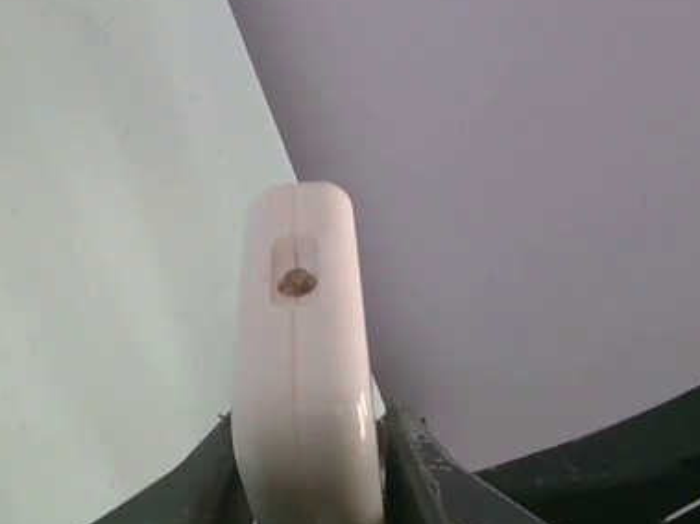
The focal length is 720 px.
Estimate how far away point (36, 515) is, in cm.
36.1
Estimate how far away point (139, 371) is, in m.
0.459
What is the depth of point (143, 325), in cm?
47.6
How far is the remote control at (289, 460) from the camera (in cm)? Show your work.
Physical size: about 1.7 cm
Edge pixels: (238, 465), (379, 454)
Size in the image = sqrt((379 - 238)^2 + (465 - 454)^2) = 141 px
Depth = focal length * physical size / size in the image = 720 * 1.7 / 141 = 8.7 cm
